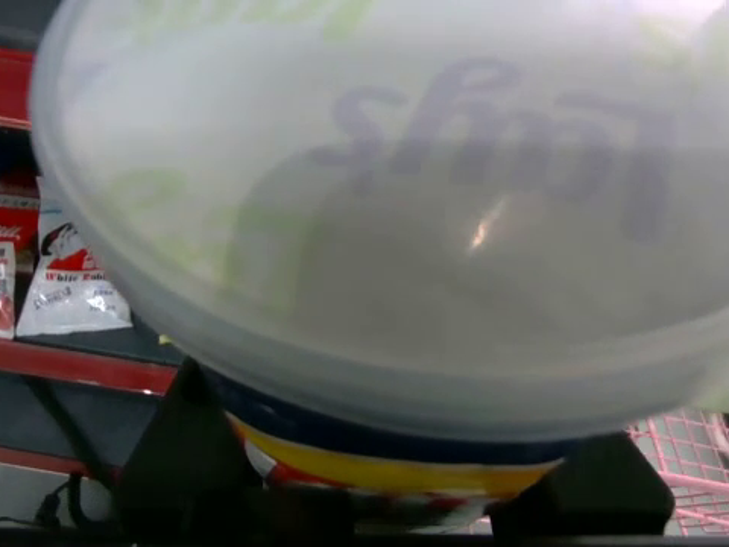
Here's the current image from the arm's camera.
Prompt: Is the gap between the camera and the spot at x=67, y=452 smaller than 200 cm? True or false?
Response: True.

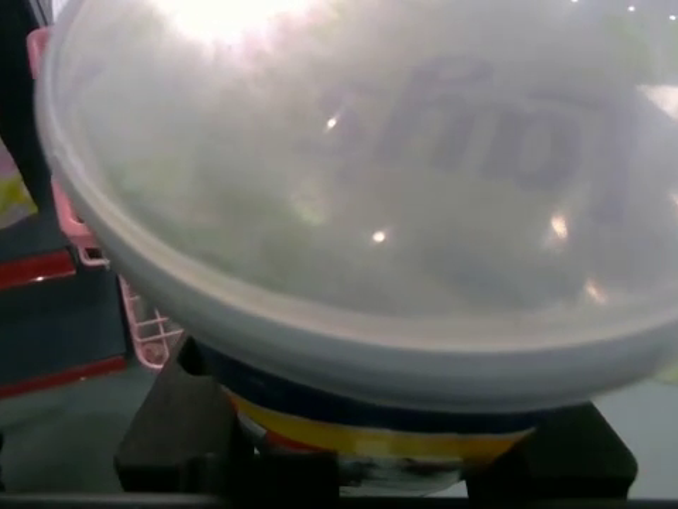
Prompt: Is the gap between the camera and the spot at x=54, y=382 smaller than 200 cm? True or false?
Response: True.

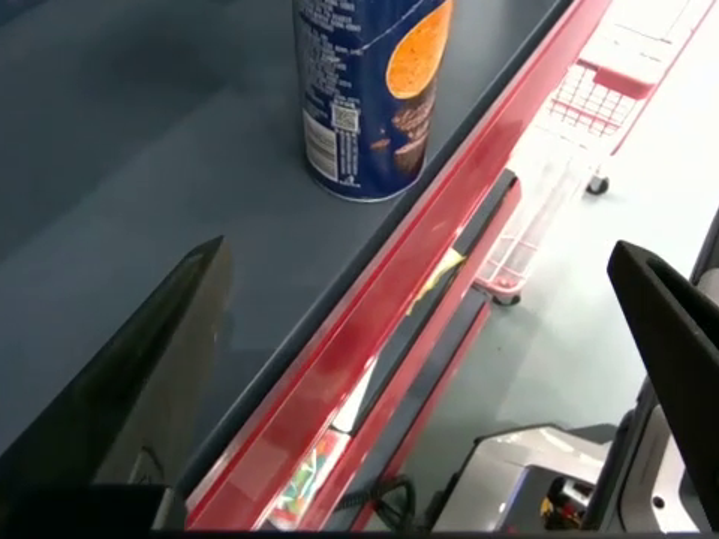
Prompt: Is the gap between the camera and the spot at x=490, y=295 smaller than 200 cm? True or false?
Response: True.

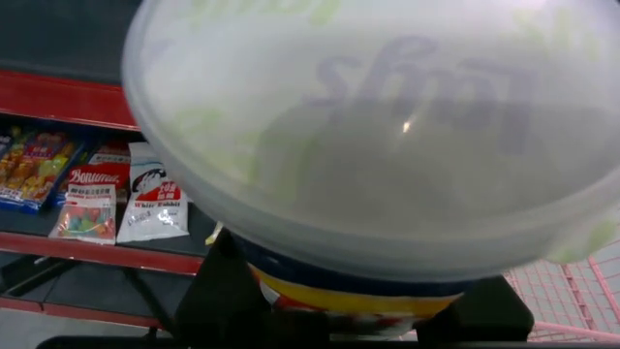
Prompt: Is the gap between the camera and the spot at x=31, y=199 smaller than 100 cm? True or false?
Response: True.

